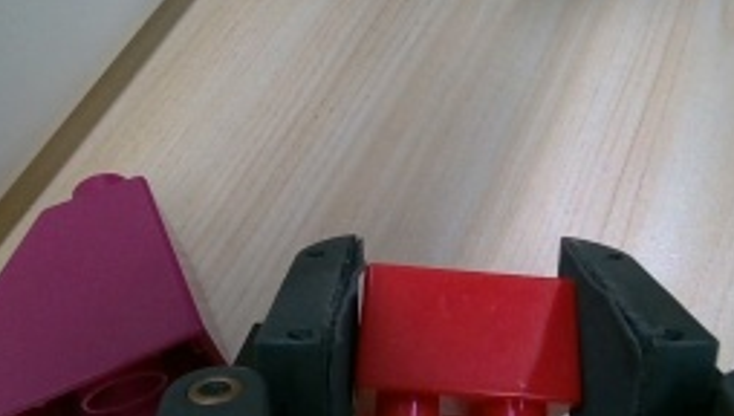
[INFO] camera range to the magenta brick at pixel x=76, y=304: 0.090 m
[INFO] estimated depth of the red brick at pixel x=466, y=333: 0.077 m
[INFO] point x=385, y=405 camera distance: 0.075 m
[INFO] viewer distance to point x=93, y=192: 0.100 m
